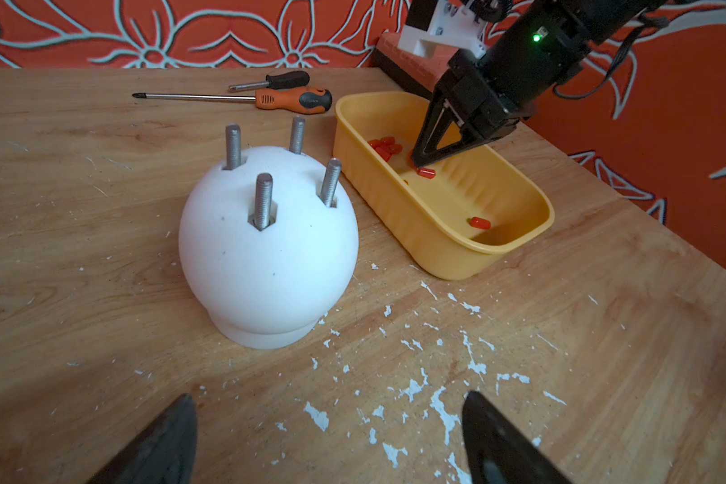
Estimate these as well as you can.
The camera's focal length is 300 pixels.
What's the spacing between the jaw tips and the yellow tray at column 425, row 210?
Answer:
Estimated at 20.4cm.
